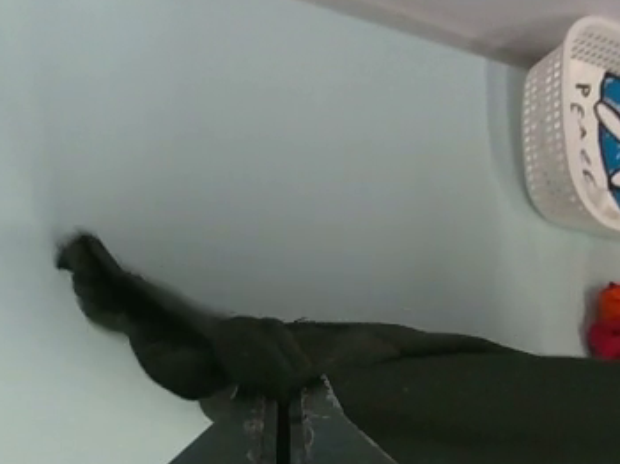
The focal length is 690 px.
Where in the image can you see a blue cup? I'd need a view that shows the blue cup, and this one doesn't.
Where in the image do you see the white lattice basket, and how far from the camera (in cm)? (x=553, y=123), 75 cm
